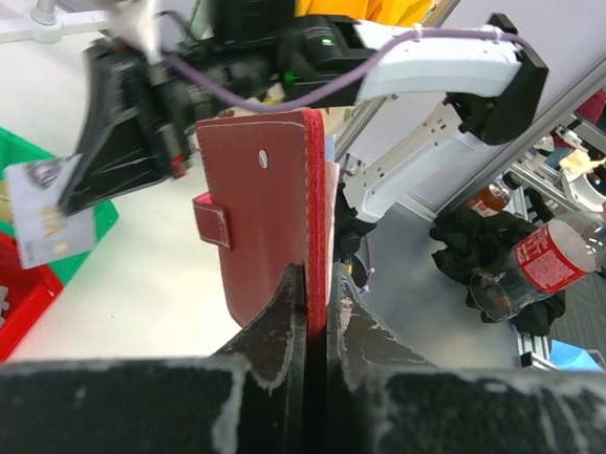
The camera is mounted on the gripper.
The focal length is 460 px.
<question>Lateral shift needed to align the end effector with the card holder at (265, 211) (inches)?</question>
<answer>0.7 in to the left, roughly.</answer>
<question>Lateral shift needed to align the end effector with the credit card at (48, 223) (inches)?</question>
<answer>8.0 in to the left, roughly.</answer>
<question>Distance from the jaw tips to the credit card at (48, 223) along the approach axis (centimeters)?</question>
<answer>Looks like 12.8 cm.</answer>
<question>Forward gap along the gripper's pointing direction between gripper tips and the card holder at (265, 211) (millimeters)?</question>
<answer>The card holder at (265, 211) is 19 mm ahead.</answer>
